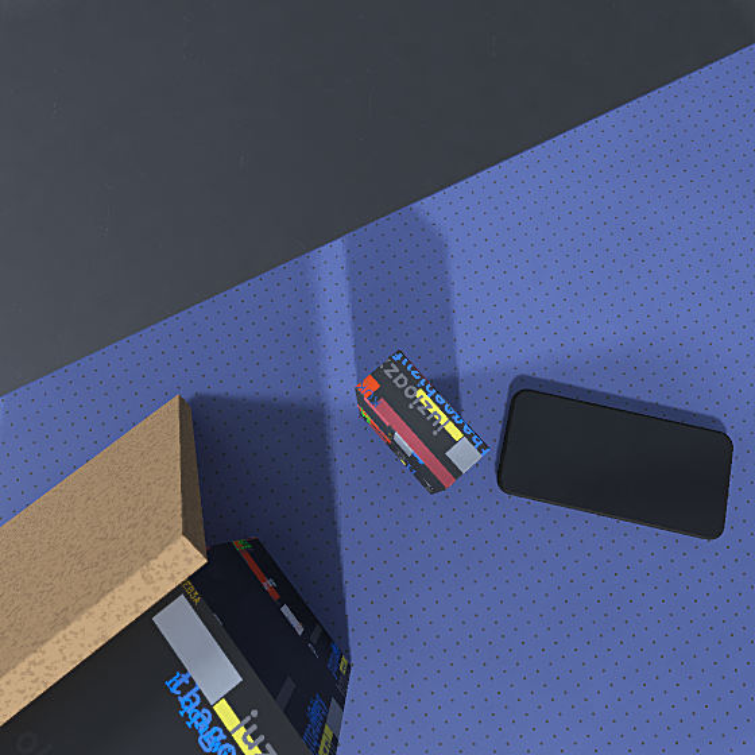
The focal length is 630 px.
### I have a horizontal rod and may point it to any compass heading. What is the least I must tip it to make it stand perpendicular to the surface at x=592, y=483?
approx. 90°

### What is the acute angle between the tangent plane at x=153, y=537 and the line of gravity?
approx. 29°

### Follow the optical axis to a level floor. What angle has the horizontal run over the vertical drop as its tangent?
approx. 12°

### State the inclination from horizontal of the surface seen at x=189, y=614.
approx. 0°

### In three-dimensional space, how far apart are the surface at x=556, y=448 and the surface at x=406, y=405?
approx. 13.5 centimetres

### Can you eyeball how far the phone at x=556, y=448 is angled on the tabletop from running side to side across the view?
approx. 13°

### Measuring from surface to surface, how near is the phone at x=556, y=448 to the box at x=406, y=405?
approx. 2.1 centimetres

